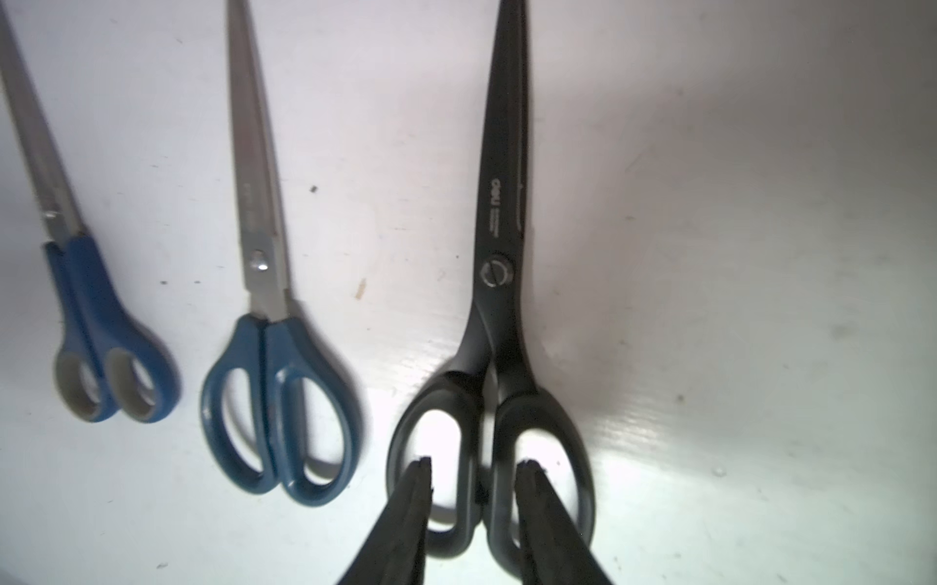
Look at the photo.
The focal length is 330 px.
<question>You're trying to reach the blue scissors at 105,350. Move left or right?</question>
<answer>left</answer>
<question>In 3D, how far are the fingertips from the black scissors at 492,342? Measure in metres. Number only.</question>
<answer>0.037</answer>
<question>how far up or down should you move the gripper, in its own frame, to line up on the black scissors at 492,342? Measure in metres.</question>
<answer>0.031 up</answer>
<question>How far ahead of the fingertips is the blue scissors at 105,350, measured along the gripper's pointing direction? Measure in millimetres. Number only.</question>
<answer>46</answer>
